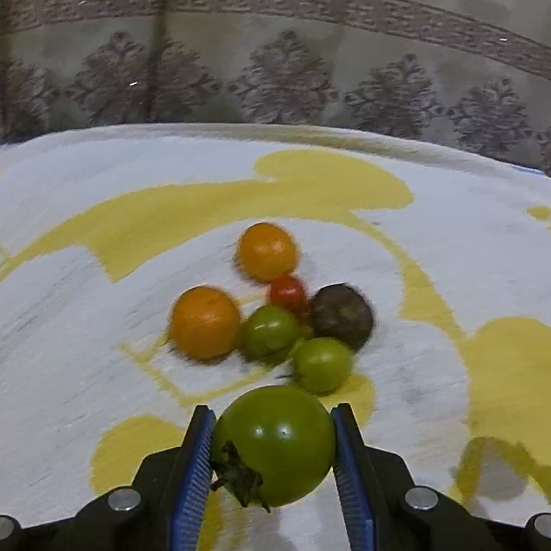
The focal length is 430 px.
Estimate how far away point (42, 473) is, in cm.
16.3
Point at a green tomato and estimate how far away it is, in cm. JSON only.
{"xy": [275, 437], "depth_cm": 10.1}
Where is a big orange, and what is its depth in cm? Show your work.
Pixel: (205, 323)
Endpoints: (195, 359), (213, 286)
Size in pixels = √((213 - 195)² + (359 - 286)²) = 75 px
Real size ≈ 3.8 cm
Depth = focal length · real size / size in pixels = 430 · 3.8 / 75 = 21.8 cm
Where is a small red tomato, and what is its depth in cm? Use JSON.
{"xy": [286, 291], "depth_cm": 24.7}
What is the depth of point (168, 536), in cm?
6.9
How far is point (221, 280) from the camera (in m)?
0.275
